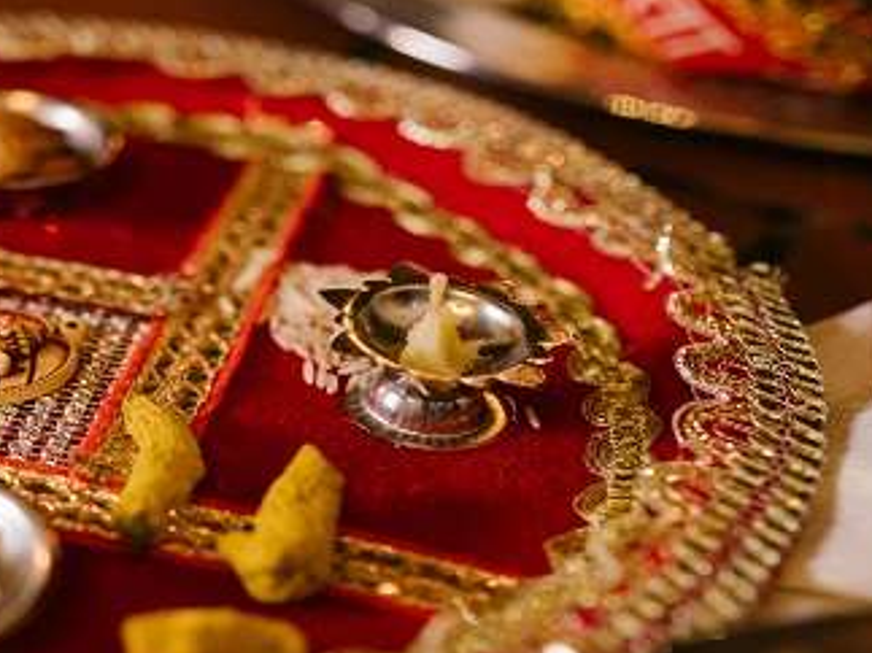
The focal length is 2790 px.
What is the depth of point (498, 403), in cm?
53.6
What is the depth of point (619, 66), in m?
0.692
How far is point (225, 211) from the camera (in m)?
0.617
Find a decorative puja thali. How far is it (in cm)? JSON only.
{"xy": [4, 381], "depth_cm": 54.2}
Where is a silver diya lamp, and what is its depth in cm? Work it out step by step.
Location: (433, 392)
Edges: (333, 346), (546, 376)
Span in pixels = √((546 − 333)² + (376 − 346)²) = 215 px
True span ≈ 4.1 cm
Depth = focal length × true span ÷ span in pixels = 2790 × 4.1 ÷ 215 = 53.2 cm
